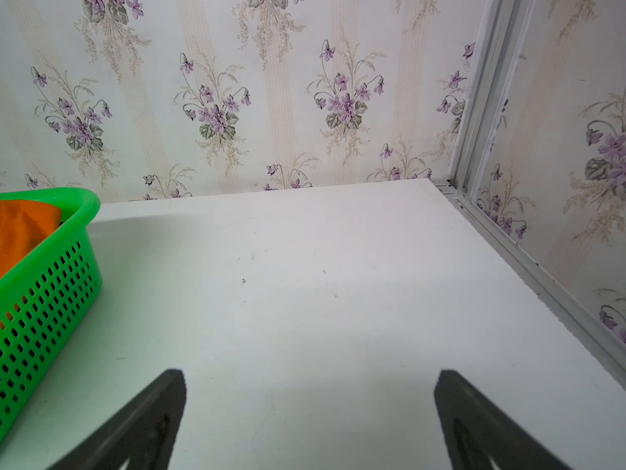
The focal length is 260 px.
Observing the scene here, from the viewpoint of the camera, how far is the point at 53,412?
0.20 meters

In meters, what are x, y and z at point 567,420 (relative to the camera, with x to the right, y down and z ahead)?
(0.167, 0.114, 0.178)

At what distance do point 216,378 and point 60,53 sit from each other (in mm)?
504

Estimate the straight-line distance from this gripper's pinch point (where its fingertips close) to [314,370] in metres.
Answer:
0.13

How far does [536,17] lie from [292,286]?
1.497 feet

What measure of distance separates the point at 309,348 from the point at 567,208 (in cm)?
35.4

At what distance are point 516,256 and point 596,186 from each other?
113 mm

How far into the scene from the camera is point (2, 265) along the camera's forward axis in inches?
8.92

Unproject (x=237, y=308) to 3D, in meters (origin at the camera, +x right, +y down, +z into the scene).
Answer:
(-0.077, 0.069, 0.265)

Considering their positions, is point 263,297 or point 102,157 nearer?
point 263,297

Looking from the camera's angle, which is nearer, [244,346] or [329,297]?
[244,346]

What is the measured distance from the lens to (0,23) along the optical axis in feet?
1.18

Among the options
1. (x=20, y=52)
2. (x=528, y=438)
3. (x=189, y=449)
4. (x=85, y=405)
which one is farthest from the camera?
(x=20, y=52)

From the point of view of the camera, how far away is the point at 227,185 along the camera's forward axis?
0.50 meters

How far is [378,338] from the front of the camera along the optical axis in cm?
23.1

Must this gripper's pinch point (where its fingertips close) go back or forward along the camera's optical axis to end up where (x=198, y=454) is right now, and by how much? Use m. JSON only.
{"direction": "forward", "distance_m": 0.074}

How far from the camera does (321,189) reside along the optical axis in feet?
1.51

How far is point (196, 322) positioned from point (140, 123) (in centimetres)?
36.3

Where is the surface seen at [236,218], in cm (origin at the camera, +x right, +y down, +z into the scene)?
(-11.9, -2.4, 40.1)

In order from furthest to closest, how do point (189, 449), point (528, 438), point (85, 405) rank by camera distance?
point (85, 405) → point (189, 449) → point (528, 438)

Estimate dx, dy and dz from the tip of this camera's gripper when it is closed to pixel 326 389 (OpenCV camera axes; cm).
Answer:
(1.2, 5.8, 10.3)

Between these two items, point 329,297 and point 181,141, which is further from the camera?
point 181,141

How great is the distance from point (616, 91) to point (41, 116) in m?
0.78

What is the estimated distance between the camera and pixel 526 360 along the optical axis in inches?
8.30

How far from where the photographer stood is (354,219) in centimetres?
38.1

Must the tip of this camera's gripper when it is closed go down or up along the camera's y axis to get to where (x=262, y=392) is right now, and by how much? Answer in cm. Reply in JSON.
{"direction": "down", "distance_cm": 6.1}

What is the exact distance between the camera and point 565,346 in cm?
21.9
